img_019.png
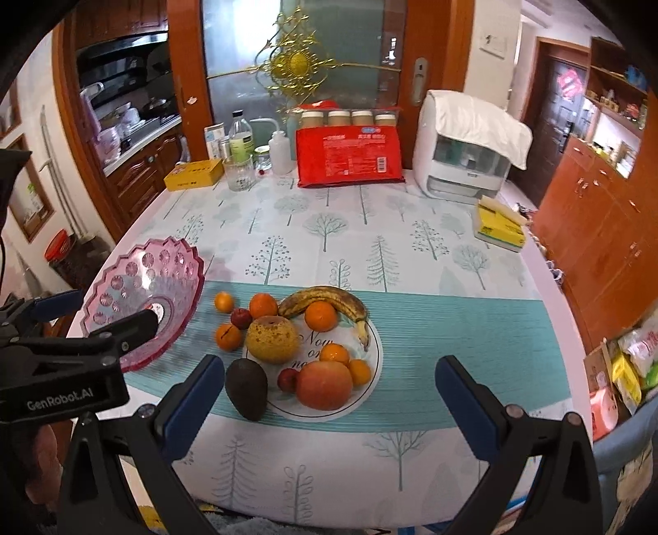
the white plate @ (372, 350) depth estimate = 36 cm
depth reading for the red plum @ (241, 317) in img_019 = 36 cm
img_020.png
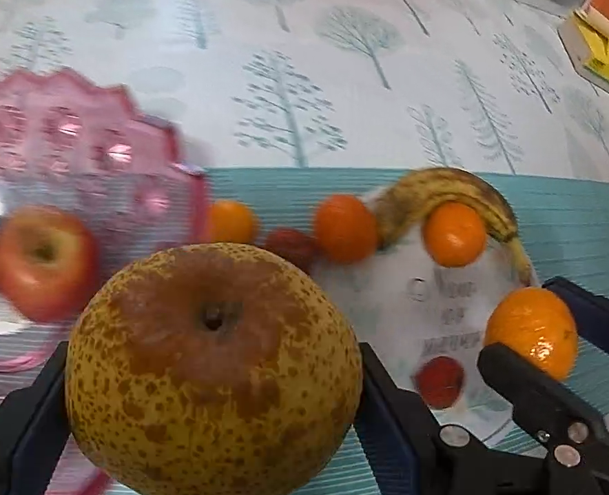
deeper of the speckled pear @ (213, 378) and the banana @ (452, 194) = The banana
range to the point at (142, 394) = 7 cm
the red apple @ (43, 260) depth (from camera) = 18 cm
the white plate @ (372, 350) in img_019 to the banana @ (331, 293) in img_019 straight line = 11 cm
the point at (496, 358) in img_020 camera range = 14 cm
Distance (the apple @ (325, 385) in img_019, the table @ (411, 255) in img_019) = 32 cm
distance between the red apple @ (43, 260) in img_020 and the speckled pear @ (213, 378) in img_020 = 16 cm
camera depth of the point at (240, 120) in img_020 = 32 cm
